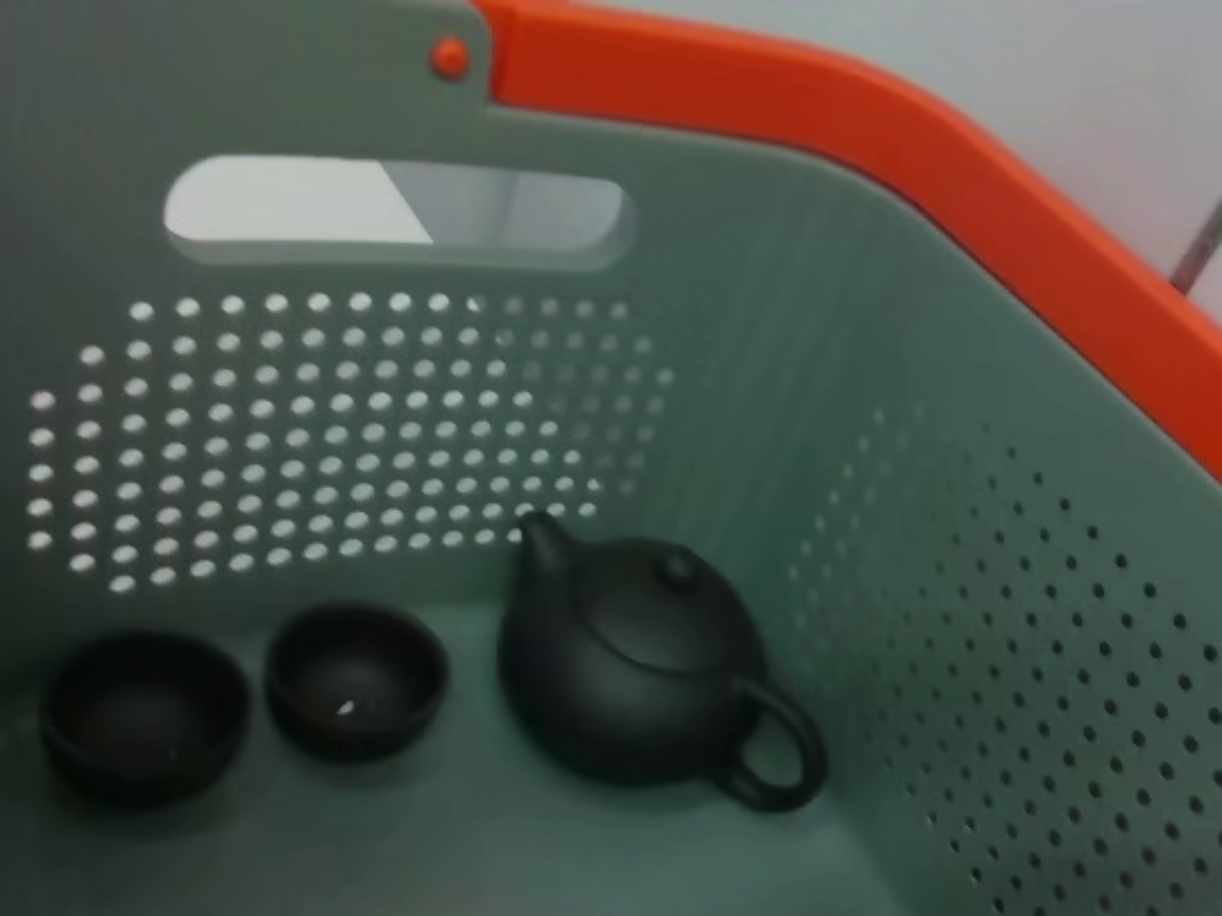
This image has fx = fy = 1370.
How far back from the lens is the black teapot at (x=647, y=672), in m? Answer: Estimated at 0.385 m.
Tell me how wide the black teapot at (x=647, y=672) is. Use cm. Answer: About 8.5 cm, judging by the image.
